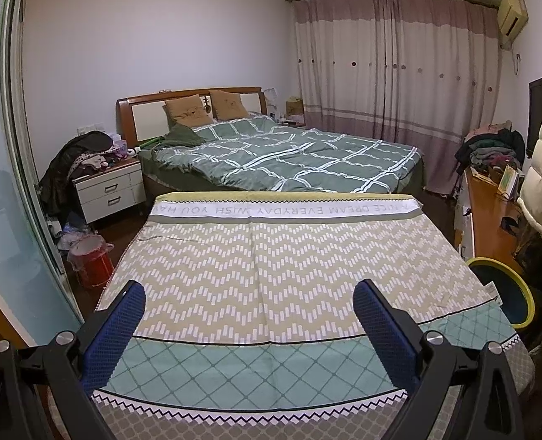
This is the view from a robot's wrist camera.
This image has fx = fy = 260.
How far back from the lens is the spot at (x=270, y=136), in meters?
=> The spot at (x=270, y=136) sits about 2.217 m away.
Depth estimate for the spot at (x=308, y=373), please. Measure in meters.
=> 0.231 m or so.
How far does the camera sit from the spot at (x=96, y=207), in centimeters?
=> It's roughly 166.1 cm from the lens.
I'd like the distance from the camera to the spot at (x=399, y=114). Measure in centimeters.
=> 267.4 cm or so.
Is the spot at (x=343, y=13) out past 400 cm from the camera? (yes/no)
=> no
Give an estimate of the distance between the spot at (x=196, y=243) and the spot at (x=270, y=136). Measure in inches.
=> The distance is about 77.0 in.
